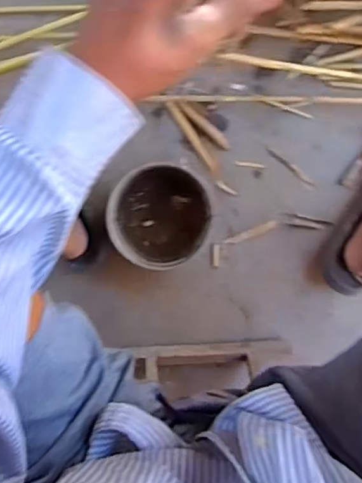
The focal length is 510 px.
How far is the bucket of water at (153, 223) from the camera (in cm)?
78.6
